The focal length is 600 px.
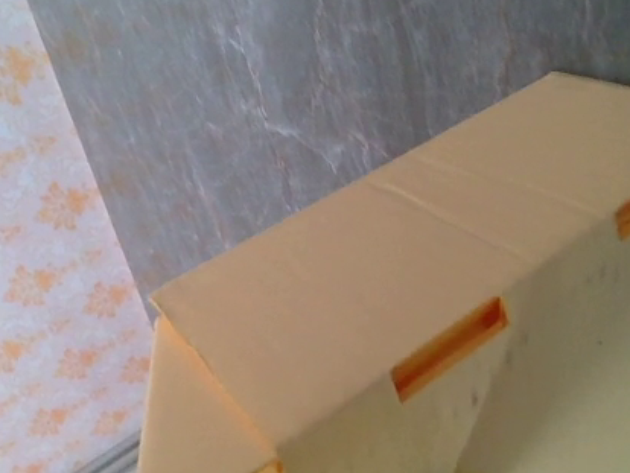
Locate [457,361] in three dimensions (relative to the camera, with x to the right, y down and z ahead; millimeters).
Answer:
(20, 17, 82)

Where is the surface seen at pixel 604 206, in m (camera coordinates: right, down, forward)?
(0.045, -0.005, 0.093)

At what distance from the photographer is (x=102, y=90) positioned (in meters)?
0.416

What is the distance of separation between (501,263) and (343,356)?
28mm

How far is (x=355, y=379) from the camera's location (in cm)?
7.5

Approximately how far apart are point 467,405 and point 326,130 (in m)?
0.146

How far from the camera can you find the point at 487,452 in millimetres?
94

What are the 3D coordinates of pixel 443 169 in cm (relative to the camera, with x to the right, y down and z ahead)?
(2.4, -1.2, 11.1)

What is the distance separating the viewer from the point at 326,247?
0.101 m

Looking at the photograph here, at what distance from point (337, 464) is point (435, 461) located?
0.77 inches

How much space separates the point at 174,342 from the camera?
92 millimetres

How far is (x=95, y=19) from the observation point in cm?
35.7

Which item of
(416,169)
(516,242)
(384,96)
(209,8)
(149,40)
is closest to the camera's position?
(516,242)

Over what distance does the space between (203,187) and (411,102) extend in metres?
0.197

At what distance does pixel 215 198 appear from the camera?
0.341 meters

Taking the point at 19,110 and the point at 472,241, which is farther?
the point at 19,110

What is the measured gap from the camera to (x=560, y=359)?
97mm

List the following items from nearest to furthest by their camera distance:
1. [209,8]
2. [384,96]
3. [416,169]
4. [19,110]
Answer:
[416,169], [384,96], [209,8], [19,110]

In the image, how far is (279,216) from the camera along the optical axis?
283mm

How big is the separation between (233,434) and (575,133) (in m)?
0.082

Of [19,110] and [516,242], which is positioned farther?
[19,110]

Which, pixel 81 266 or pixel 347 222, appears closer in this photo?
pixel 347 222
